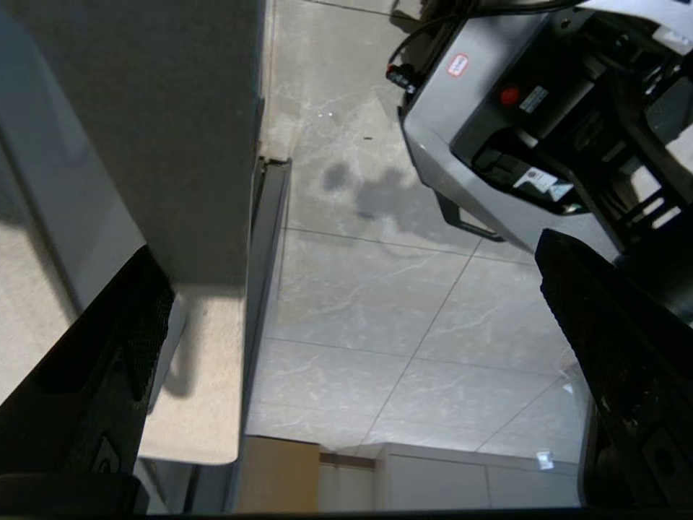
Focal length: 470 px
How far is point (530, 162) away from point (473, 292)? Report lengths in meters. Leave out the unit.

0.67

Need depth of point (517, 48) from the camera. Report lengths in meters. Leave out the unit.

0.67

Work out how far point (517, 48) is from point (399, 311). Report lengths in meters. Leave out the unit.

1.01

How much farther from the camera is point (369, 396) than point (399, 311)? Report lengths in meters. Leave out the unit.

0.51

